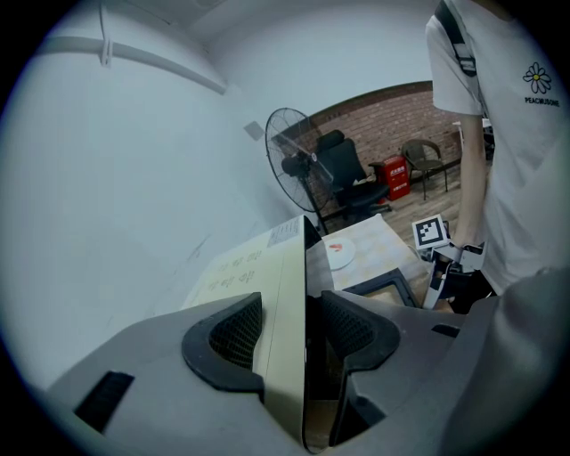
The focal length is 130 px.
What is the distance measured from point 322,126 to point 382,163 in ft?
2.59

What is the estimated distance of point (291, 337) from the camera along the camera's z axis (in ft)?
0.23

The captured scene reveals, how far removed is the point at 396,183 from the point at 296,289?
175.5 centimetres

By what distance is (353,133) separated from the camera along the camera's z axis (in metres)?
1.29

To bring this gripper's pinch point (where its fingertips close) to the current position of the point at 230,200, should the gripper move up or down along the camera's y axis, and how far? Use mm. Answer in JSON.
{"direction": "up", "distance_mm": 185}

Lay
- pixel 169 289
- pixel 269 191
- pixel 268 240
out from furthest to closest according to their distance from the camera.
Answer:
pixel 269 191 > pixel 169 289 > pixel 268 240

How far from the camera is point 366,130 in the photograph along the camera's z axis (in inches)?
49.04

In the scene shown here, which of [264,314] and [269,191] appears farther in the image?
[269,191]

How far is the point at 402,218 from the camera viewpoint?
1130 millimetres

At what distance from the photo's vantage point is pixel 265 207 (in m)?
0.95

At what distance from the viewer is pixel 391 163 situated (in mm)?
1129

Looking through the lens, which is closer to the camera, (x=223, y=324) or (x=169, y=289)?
(x=223, y=324)

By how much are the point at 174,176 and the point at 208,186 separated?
0.16 metres

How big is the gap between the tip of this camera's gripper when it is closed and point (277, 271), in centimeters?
2.3

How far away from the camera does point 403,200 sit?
1.28m

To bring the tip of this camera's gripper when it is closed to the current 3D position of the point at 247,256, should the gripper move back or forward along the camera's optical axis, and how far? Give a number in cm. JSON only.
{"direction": "forward", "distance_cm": 3.8}

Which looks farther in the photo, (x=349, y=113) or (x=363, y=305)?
(x=349, y=113)

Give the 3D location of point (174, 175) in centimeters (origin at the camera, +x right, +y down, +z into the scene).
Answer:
(-39.8, -18.2, 37.5)

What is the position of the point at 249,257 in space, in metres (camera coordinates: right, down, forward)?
(-0.041, 0.033, 0.143)

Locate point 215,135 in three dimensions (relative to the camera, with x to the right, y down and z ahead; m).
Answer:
(-0.444, -0.573, 0.686)

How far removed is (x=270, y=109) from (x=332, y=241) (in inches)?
57.89

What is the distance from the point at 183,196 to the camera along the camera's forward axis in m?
0.40

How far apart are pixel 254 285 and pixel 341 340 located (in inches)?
3.24

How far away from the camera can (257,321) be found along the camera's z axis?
0.275 ft

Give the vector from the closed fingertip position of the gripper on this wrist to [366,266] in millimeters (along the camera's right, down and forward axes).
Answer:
(232, 66, 255)

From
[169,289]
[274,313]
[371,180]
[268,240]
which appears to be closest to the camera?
[274,313]

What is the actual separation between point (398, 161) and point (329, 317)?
174.8cm
